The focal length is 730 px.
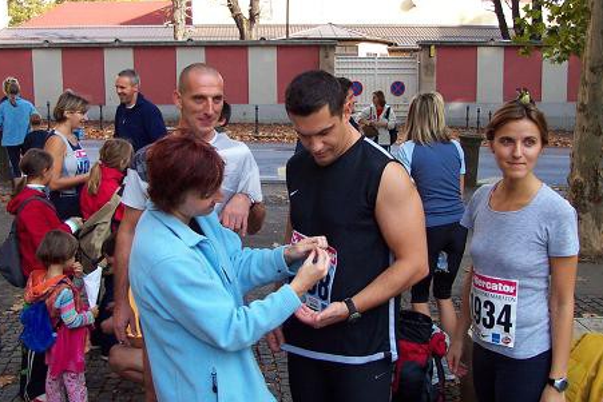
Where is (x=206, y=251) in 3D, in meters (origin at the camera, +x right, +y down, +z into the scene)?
(-0.31, 0.17, 2.41)

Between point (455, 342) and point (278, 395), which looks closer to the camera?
point (455, 342)

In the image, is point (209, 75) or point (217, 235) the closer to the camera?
point (217, 235)

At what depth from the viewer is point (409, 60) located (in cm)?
2899

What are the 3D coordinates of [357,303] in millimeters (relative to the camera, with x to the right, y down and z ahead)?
(200, 365, 2579)

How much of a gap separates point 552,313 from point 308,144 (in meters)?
1.14

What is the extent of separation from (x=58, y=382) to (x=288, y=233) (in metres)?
1.91

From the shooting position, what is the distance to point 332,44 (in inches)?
1090

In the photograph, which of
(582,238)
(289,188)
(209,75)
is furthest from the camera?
(582,238)

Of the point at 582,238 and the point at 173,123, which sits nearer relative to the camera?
the point at 582,238

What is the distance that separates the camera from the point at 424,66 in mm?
28095

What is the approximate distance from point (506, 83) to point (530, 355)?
88.3 feet

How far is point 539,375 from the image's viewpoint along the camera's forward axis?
2.78 meters

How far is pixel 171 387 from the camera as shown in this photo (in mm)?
2409

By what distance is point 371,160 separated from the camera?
2620 mm

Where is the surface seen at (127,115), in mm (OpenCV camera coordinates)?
(-1443, -713, 6068)

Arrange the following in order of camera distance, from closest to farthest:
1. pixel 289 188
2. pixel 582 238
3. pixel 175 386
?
1. pixel 175 386
2. pixel 289 188
3. pixel 582 238

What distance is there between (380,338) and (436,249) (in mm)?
2530

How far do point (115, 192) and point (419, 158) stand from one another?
2.15m

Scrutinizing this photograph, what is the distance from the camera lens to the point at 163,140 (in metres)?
2.42

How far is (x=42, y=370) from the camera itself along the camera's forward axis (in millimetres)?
4395

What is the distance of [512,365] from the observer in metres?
2.80

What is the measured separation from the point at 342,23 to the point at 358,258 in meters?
57.4
